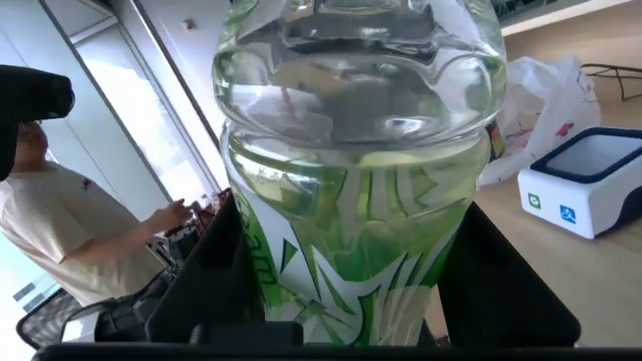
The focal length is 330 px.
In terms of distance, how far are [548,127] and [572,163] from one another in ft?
0.421

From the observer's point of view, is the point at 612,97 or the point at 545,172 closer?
the point at 545,172

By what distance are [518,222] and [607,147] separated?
12.2cm

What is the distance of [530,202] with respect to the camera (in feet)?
1.284

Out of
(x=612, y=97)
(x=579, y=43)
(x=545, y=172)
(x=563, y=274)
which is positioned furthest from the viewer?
(x=579, y=43)

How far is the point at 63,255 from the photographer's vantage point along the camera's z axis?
97.6 centimetres

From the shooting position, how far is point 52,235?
968 millimetres

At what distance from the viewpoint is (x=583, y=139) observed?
378 mm

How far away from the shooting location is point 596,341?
0.817ft

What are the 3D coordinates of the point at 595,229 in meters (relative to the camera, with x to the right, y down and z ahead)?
(0.274, 0.049, 0.324)

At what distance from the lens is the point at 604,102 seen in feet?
1.930

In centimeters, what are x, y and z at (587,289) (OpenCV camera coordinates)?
(23.5, 9.6, 28.6)

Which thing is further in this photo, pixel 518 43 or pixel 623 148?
pixel 518 43

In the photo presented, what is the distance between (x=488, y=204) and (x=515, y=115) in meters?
0.245

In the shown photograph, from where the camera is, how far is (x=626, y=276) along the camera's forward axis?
0.282 meters

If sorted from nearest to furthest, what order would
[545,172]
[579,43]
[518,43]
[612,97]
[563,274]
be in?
[563,274], [545,172], [612,97], [579,43], [518,43]

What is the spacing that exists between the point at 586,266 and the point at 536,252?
0.164 ft

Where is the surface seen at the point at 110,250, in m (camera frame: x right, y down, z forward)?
(-0.661, 0.223, 1.035)

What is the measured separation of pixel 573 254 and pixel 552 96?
0.264 m

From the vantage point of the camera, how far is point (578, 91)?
0.476 meters

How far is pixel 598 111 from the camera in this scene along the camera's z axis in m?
0.494

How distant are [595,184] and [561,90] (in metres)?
0.230
